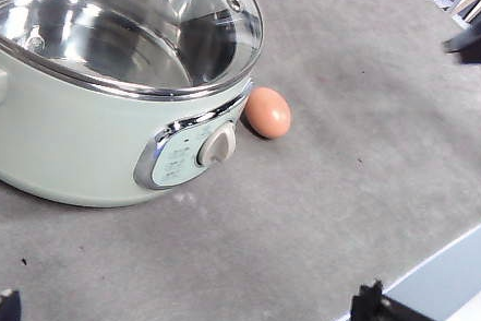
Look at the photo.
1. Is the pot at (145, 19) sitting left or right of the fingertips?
Left.
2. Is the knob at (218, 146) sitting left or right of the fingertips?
Right.
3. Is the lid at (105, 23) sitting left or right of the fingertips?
Left.
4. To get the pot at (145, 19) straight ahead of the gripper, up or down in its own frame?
Up.
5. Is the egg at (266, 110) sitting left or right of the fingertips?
Right.
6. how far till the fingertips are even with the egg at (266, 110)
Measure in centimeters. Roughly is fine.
40 centimeters.
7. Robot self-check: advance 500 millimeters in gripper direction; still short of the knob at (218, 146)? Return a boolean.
False
